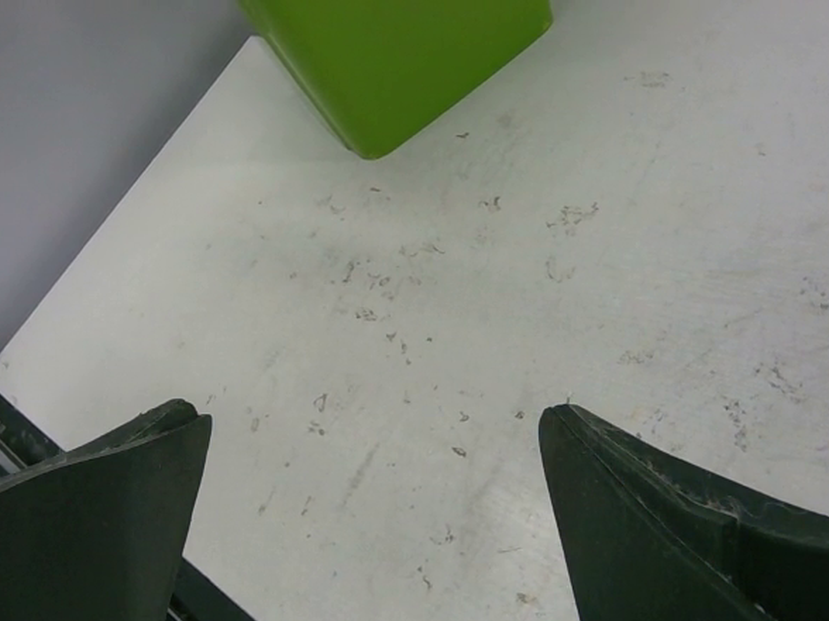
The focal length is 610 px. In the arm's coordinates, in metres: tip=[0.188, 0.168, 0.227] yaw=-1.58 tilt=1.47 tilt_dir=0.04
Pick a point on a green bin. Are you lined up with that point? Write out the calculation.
Green bin: pixel (385, 59)
Spot straight below the gripper: (574, 589)
Gap right in the image ≈ -0.069 m
Gap up in the image ≈ 0.412 m
Image right, in the arm's axes = (cos(yaw), sin(yaw)) = (cos(-1.58), sin(-1.58)) = (-0.009, -1.000)
Image up, in the arm's axes = (-sin(yaw), cos(yaw)) = (1.000, -0.009)
Move = gap right * image right + gap up * image up = -0.069 * (-0.009, -1.000) + 0.412 * (1.000, -0.009) = (0.413, 0.065) m
New position = tip + move = (0.188, 0.168) + (0.413, 0.065) = (0.601, 0.233) m
Length of the move = sqrt(0.413^2 + 0.065^2) = 0.418 m
Lined up (within 0.02 m)? 0.418 >= 0.02, so no
